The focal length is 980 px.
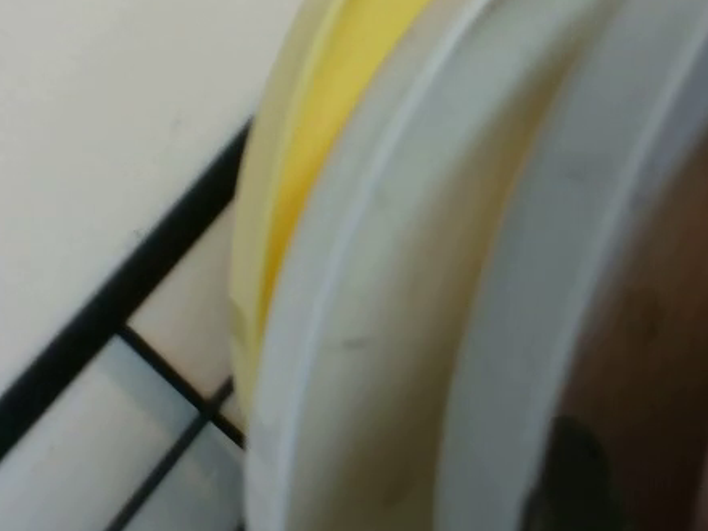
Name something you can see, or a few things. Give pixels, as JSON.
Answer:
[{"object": "grey plate", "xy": [605, 166]}]

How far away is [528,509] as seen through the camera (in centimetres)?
9.2

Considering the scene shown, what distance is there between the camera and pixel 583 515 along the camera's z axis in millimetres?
89

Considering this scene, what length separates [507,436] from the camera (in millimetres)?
98

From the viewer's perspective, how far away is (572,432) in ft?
0.349

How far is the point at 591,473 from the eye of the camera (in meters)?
0.097
